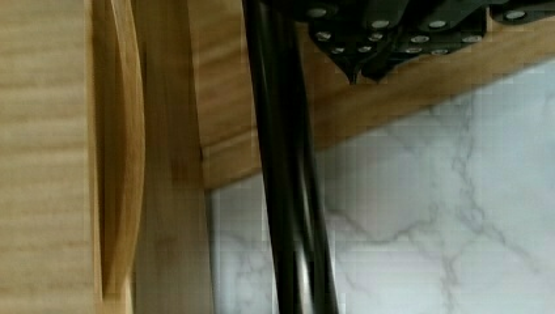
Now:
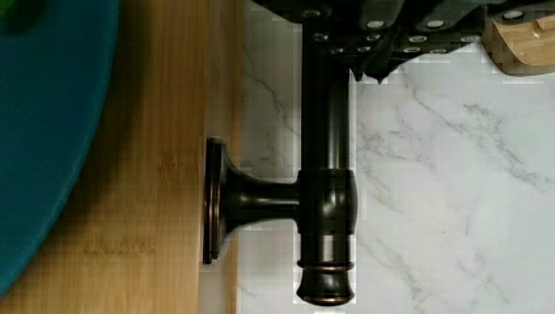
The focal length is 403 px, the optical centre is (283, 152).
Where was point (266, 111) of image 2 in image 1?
out of view
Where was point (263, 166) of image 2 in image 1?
out of view
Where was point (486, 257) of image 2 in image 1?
out of view
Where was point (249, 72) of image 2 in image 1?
out of view
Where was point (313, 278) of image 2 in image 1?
out of view
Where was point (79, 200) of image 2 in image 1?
out of view
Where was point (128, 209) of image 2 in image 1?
out of view
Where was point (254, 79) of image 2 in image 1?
out of view
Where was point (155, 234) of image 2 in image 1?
out of view
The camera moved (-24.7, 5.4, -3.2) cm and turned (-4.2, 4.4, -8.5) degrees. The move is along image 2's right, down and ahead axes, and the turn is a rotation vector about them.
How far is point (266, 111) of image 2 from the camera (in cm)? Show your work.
Match in image 1: out of view, so can't triangulate
Depth ~ 25.8 cm
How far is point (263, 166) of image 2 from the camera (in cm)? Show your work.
Match in image 1: out of view, so can't triangulate
Depth ~ 25.5 cm
